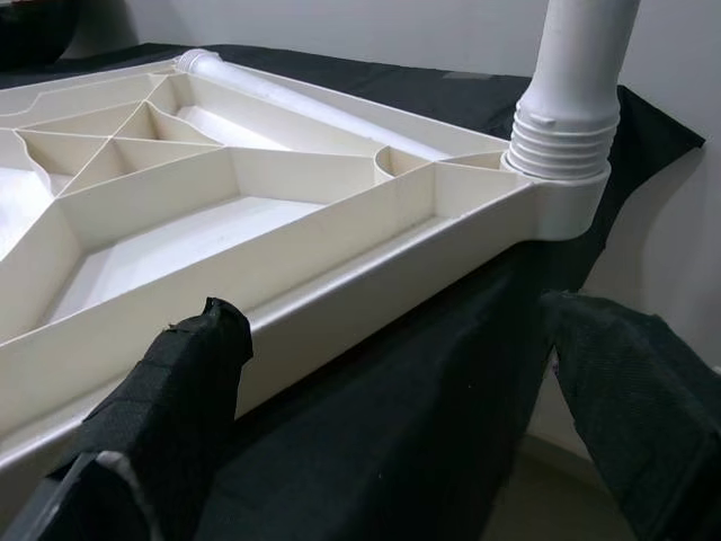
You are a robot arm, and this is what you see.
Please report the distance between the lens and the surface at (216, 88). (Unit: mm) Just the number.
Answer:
434
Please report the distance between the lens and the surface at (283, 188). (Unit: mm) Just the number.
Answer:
294
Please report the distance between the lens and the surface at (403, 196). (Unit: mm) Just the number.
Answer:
249
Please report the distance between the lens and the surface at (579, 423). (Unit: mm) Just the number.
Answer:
87
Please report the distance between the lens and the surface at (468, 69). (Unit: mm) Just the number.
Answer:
597
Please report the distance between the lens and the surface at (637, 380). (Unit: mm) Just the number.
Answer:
71
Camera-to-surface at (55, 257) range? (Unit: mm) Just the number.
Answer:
227
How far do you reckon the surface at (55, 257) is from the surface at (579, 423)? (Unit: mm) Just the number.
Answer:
243
